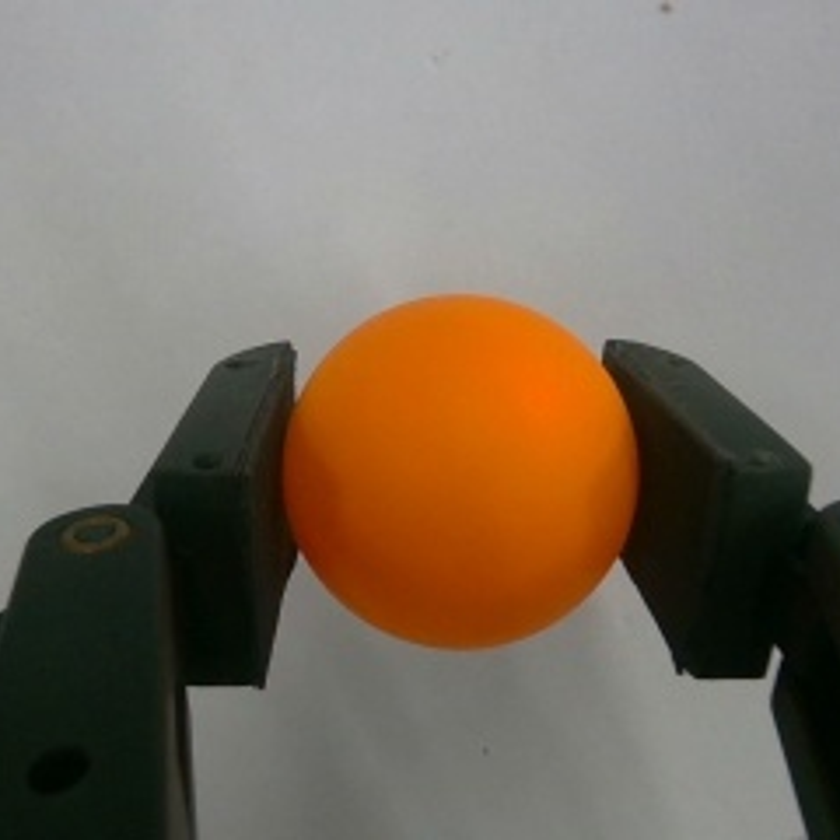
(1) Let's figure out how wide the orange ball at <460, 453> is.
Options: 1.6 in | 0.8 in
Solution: 1.6 in
